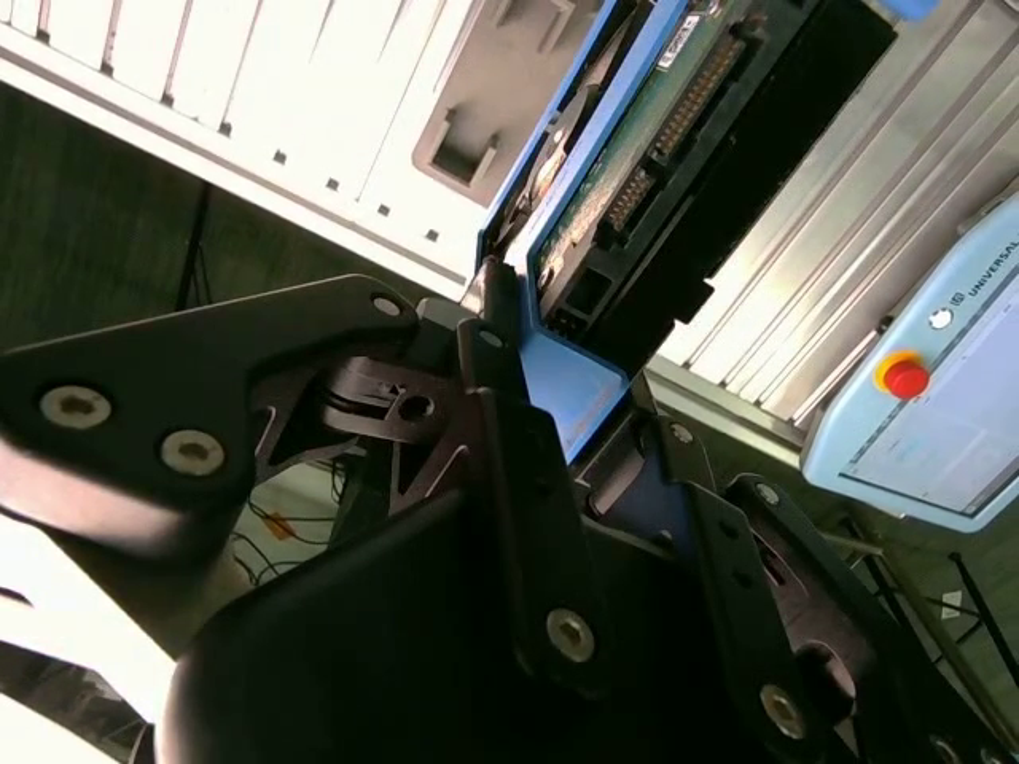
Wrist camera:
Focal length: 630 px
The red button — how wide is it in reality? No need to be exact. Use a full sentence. The red button is roughly 29 millimetres across.
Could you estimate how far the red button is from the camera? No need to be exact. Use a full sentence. In this image, the depth of the red button is roughly 473 millimetres.
